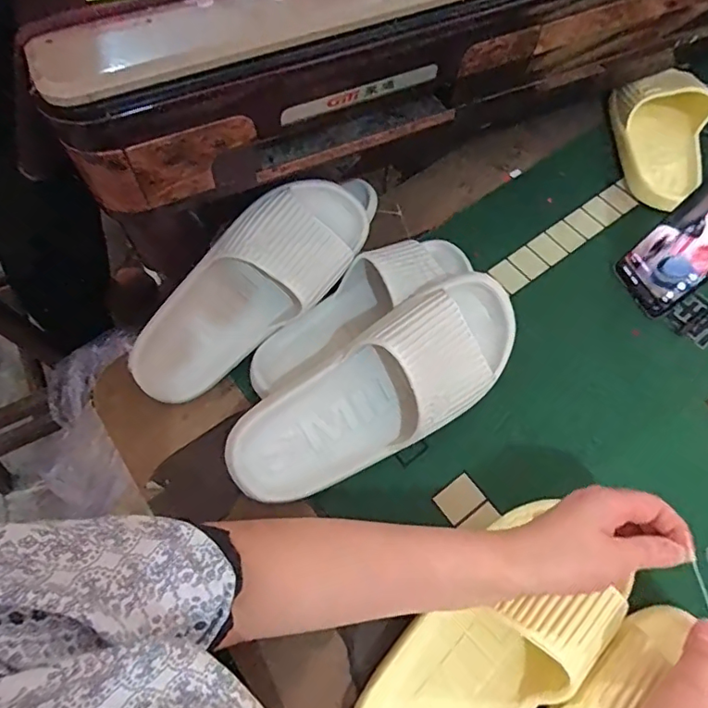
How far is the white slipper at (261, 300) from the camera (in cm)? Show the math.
Edges: (145, 394), (360, 181)
Real size parallel to the image plane: about 29.1 cm
Apparent size = sqrt((360 - 145)^2 + (394 - 181)^2) = 303 px
Focal length: about 530 px
Distance = focal length * real size / apparent size = 530 * 29.1 / 303 = 50.9 cm
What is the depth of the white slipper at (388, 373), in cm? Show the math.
Edges: (240, 491), (511, 303)
Real size parallel to the image plane: about 28.4 cm
Apparent size = sqrt((511 - 240)^2 + (491 - 303)^2) = 330 px
Distance = focal length * real size / apparent size = 530 * 28.4 / 330 = 45.6 cm
